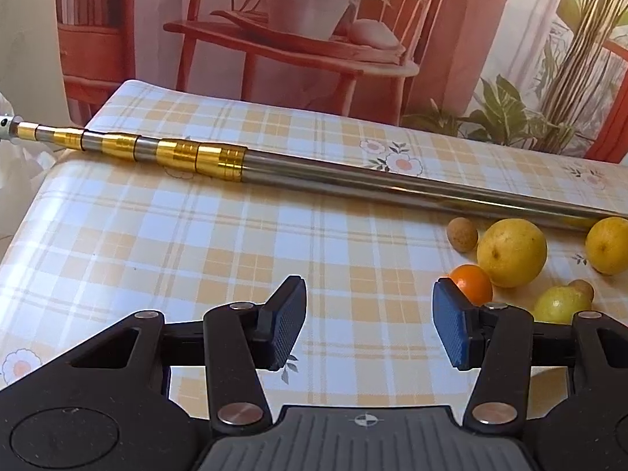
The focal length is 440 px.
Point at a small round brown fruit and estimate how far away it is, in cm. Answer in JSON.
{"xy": [463, 235], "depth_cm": 35.3}
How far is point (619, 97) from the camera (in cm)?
74.8
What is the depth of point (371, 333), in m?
0.280
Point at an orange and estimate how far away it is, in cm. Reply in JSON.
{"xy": [469, 277], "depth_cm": 29.7}
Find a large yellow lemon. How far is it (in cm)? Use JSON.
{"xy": [511, 248], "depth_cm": 30.7}
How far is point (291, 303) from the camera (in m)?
0.118
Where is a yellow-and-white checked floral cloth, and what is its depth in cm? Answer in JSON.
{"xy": [110, 240], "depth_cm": 28.2}
